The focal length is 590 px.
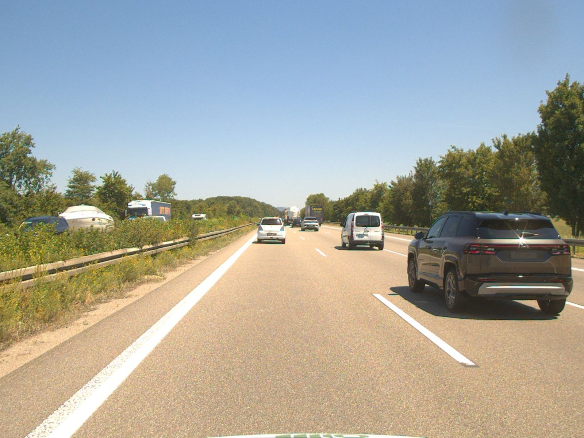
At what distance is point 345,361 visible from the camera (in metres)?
6.39

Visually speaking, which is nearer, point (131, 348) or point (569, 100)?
point (131, 348)

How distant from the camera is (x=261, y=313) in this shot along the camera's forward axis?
9.41 meters

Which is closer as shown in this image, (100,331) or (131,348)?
(131,348)

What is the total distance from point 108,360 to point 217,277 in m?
9.00

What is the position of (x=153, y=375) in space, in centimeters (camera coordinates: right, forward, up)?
(-136, 579, -146)

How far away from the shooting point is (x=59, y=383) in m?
5.40

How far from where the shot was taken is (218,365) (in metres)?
6.16

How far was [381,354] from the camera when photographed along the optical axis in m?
6.71

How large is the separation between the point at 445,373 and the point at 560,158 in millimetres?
34331

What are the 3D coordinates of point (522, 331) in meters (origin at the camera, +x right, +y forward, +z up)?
(3.18, 8.14, -1.48)

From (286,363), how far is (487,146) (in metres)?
52.7

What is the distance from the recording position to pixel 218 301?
35.2 feet

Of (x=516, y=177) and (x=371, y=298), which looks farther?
(x=516, y=177)

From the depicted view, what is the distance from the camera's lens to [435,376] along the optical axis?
18.9ft

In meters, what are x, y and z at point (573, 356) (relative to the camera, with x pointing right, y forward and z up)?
(3.18, 6.67, -1.48)

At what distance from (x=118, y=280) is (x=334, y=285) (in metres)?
4.79

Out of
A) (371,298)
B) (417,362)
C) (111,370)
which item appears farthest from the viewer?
(371,298)

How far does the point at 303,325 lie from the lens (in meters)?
8.69

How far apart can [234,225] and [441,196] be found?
30.7m

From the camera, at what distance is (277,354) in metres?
6.63

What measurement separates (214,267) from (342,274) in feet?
13.8

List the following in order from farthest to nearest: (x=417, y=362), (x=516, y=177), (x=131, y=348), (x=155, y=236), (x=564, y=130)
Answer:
1. (x=516, y=177)
2. (x=564, y=130)
3. (x=155, y=236)
4. (x=131, y=348)
5. (x=417, y=362)
